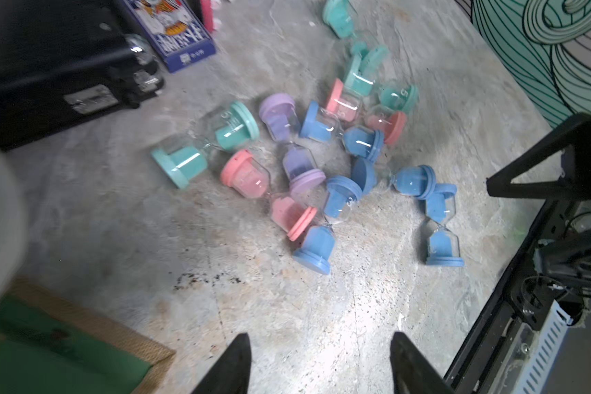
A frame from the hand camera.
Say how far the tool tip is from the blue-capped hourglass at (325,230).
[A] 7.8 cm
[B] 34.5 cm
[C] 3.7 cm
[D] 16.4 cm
D

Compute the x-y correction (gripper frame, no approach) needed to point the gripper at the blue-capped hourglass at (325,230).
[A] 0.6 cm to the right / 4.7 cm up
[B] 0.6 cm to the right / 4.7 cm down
B

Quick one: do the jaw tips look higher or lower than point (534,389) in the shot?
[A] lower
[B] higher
B

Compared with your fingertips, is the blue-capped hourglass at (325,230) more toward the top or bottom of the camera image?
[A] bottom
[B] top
B

